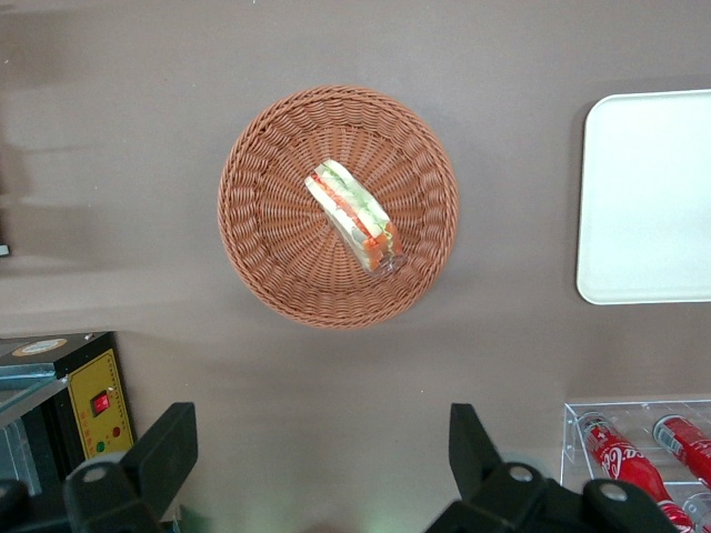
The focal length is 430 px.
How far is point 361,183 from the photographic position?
557 millimetres

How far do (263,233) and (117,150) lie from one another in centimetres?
22.7

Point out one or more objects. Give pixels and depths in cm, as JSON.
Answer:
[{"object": "yellow panel", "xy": [92, 401], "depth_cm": 56.9}, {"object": "basket", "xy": [261, 254], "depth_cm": 57.5}, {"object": "sandwich", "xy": [353, 214], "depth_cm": 47.0}, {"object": "tray", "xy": [650, 199], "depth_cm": 55.0}]

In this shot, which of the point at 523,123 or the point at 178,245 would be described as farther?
the point at 178,245

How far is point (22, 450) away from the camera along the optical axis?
533 mm

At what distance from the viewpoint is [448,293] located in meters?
0.592

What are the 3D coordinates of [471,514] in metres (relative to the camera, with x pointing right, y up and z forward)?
(0.022, -0.048, 0.084)

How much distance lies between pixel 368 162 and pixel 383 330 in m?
0.230

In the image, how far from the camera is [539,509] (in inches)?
3.73

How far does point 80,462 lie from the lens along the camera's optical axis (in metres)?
0.547

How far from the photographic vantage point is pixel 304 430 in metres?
0.645

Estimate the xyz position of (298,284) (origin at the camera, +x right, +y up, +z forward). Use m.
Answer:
(-0.082, -0.017, 0.585)

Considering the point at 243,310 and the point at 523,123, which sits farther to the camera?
the point at 243,310

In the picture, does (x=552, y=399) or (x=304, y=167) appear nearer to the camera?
(x=304, y=167)

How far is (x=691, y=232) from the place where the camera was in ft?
1.823

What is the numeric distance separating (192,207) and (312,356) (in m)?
0.267

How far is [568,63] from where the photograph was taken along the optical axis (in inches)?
20.73

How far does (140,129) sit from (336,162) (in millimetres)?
269
